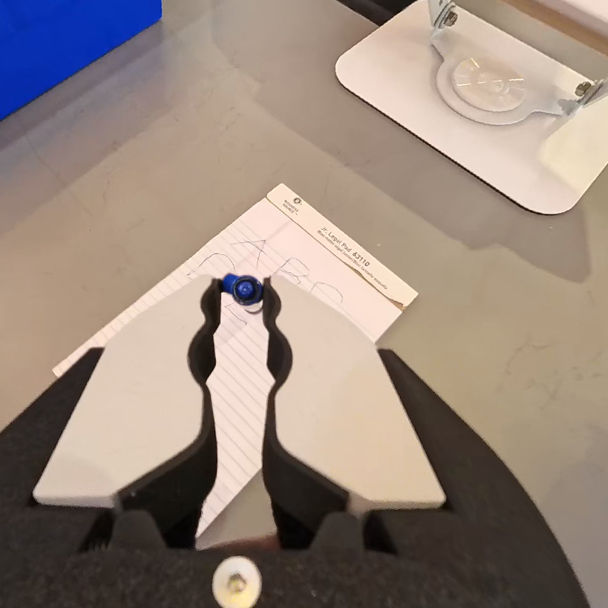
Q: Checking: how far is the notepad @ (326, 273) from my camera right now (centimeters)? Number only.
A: 28
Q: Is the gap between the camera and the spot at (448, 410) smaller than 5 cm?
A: no
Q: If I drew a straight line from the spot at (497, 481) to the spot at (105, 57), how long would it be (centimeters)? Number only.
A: 41
